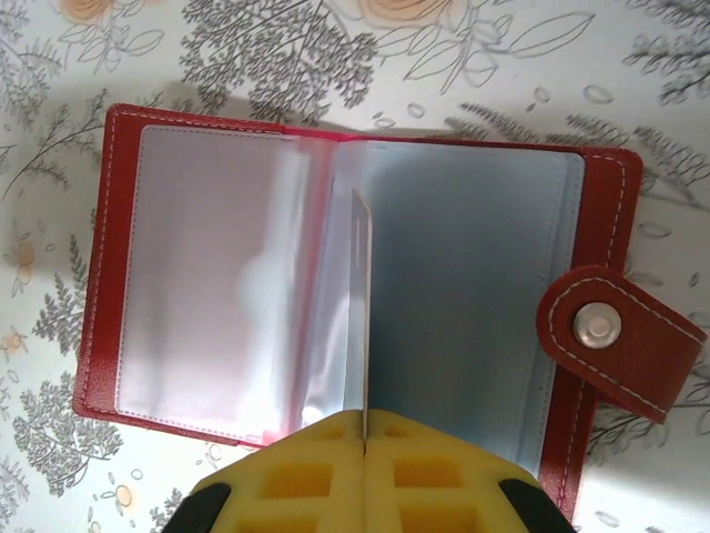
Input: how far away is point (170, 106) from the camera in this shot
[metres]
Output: 0.167
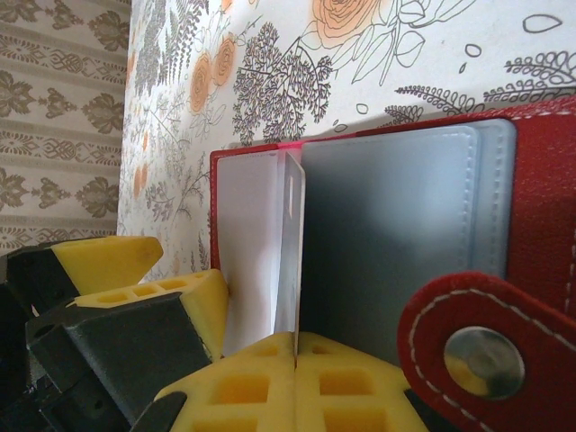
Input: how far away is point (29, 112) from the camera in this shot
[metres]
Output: 0.530
